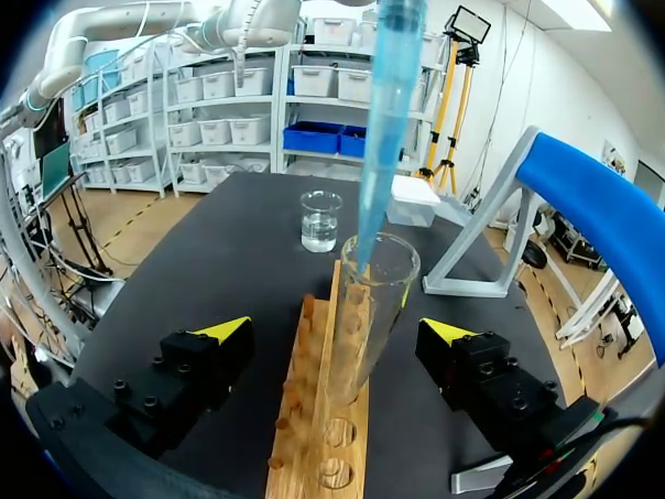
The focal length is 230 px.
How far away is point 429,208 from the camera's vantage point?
448 mm

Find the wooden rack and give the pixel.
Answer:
(311, 445)

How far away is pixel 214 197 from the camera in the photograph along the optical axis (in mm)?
504

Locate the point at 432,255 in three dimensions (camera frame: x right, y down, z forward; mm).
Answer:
(183, 11, 401)

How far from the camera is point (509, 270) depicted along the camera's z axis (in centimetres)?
29.3

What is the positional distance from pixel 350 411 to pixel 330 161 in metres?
2.171

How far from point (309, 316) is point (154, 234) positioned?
1947 millimetres

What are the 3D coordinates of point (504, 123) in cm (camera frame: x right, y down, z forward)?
(182.4, -130.7, 168.0)

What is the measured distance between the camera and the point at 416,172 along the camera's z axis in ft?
5.419

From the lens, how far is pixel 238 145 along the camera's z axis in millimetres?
1673

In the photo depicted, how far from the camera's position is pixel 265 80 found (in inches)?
55.79

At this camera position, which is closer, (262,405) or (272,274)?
(262,405)

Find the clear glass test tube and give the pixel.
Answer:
(369, 313)

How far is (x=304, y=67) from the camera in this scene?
1.205m

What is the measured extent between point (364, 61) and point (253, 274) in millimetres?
2069

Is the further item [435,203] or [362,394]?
[435,203]

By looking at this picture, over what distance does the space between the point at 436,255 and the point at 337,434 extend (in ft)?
1.131

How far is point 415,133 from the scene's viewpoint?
1.916 meters

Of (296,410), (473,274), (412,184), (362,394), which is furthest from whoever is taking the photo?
(412,184)
